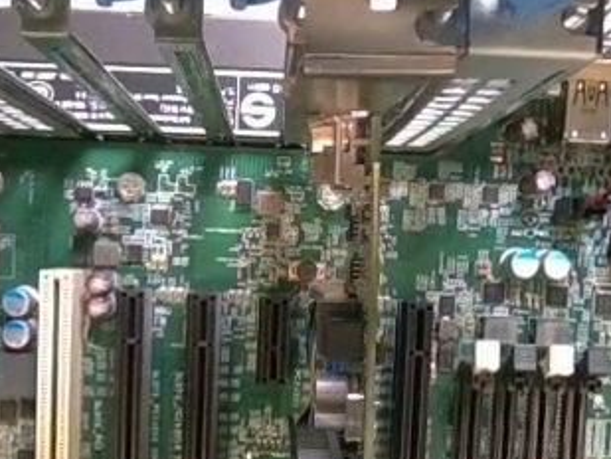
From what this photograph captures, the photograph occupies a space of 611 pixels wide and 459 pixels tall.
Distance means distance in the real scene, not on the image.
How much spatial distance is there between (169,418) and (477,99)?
0.13 meters

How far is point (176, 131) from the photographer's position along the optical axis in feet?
0.73

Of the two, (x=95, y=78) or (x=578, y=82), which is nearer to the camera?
(x=95, y=78)

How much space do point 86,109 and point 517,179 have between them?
124 mm

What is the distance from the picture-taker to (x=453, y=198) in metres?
0.23

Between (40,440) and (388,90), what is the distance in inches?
5.47

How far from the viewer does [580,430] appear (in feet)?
0.74

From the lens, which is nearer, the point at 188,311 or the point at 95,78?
the point at 95,78

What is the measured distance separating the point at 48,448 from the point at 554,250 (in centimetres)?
15.7

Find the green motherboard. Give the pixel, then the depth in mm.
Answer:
[212, 222], 229 mm

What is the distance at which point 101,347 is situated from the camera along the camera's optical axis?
224mm

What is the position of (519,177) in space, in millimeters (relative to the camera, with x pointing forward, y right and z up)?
(234, 62, 15)

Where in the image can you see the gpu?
[370,277]

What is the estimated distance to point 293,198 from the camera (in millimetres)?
231

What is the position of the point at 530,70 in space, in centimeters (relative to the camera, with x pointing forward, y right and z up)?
(13.1, 3.6, 2.5)

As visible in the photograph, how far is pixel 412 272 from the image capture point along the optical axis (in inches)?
9.10

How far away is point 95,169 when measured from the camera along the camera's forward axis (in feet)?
0.75

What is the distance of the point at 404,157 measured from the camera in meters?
0.23

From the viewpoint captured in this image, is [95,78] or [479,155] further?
[479,155]
